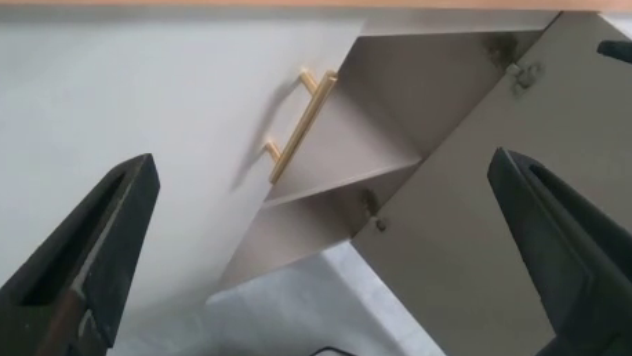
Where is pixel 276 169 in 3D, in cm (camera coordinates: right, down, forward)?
(-4.0, -0.9, 45.4)

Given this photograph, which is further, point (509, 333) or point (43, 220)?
point (509, 333)

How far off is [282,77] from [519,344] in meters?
0.722

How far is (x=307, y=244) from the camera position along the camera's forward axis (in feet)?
3.061

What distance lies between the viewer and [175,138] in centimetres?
32.7

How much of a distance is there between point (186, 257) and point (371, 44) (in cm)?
53.6

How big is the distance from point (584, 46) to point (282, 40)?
47.8cm

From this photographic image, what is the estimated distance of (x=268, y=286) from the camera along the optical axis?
3.321 feet

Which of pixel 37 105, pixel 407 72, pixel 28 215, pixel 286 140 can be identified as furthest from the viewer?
pixel 407 72

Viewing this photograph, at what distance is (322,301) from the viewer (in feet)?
3.438

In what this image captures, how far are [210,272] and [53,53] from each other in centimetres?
51.5

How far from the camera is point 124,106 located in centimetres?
26.8

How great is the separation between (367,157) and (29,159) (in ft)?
1.816

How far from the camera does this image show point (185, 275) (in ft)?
2.067

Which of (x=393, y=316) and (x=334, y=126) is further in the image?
(x=393, y=316)

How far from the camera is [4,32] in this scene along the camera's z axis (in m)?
0.188

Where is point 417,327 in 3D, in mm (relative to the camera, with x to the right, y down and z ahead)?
(249, 372, 1121)

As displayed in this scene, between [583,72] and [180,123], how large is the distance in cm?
54.6

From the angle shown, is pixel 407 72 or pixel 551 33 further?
pixel 407 72

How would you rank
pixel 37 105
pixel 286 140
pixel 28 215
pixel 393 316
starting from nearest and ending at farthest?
pixel 37 105
pixel 28 215
pixel 286 140
pixel 393 316

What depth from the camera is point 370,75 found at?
2.892 feet

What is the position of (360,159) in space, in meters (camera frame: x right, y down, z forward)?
(0.072, -0.030, 0.742)

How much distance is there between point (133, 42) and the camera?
233 millimetres
